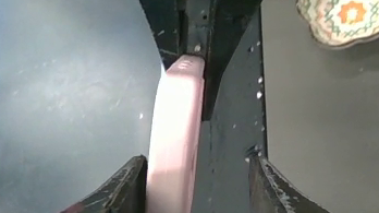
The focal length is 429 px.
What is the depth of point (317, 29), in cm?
43.2
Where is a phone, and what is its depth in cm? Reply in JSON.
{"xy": [171, 171], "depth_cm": 11.9}
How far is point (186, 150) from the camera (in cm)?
12.0
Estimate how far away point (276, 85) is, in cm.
46.4
